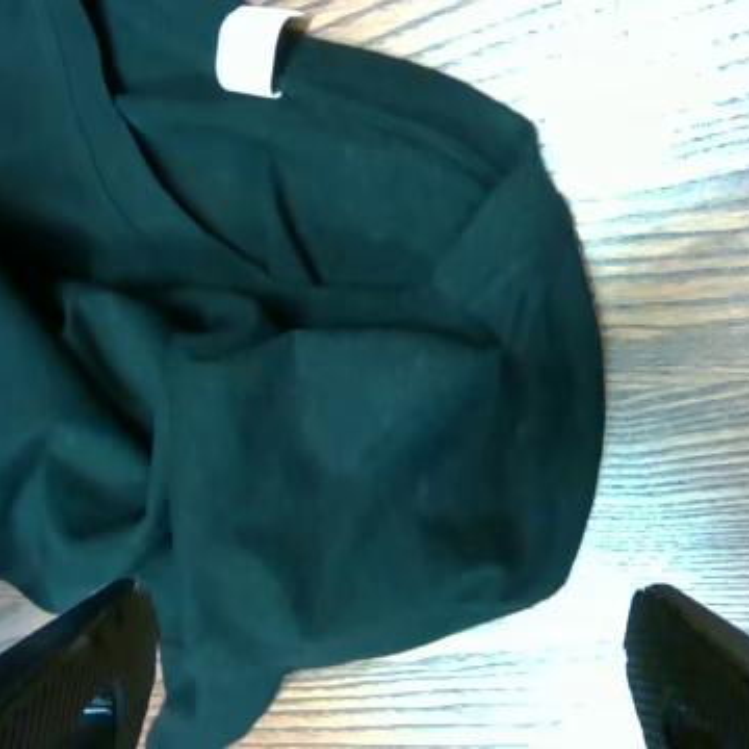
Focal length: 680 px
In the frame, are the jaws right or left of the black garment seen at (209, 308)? right
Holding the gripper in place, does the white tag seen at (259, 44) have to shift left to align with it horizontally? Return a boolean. false
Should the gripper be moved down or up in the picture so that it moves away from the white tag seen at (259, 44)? down
